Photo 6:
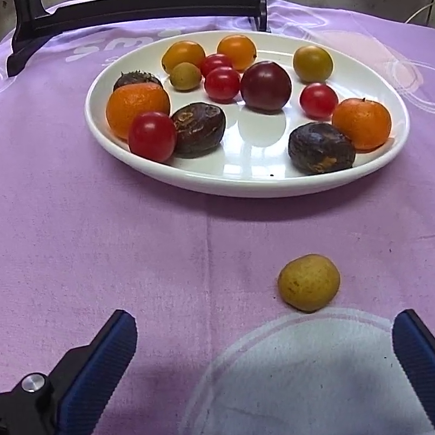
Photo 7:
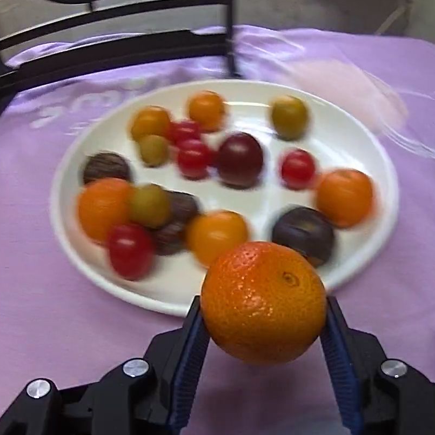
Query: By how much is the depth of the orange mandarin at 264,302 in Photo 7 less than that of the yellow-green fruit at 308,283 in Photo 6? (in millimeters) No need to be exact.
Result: 53 mm
